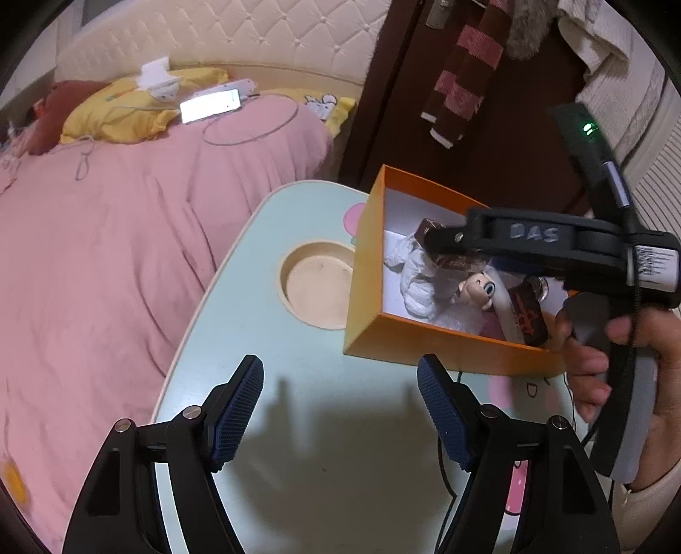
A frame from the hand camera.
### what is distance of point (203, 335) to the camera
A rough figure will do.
Close to 0.16 m.

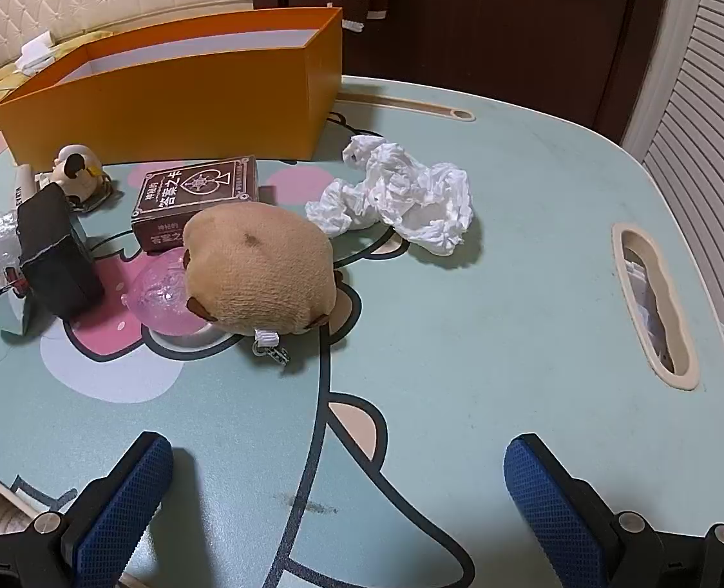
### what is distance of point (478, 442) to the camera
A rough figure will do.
Close to 0.12 m.

